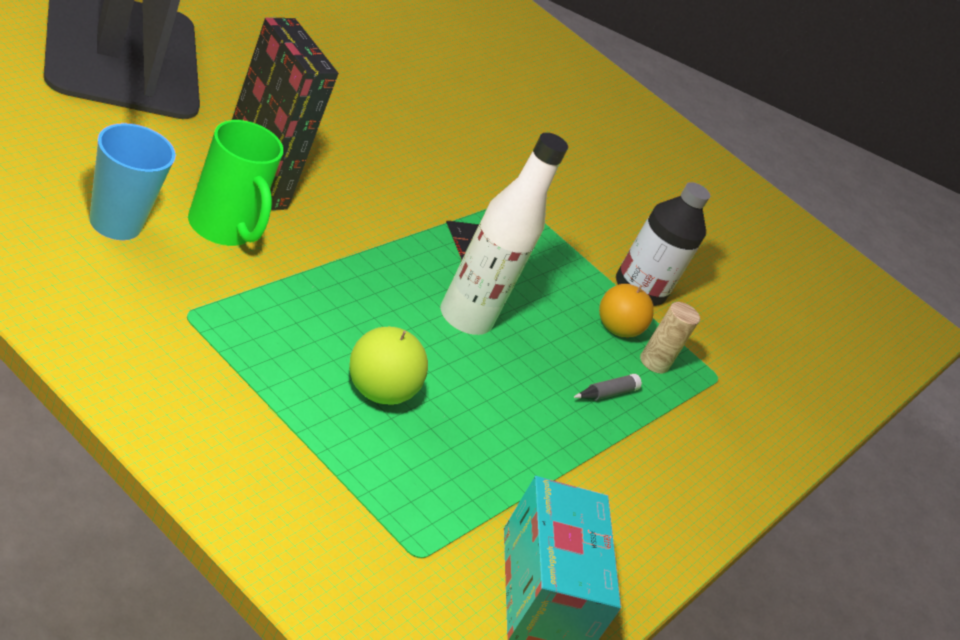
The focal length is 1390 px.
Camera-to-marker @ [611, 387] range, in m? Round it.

1.4 metres

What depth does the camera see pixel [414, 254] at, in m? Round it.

1.5 metres

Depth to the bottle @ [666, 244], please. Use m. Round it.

1.6 metres

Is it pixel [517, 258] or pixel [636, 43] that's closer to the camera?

pixel [517, 258]

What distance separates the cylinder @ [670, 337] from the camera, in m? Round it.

1.5 metres

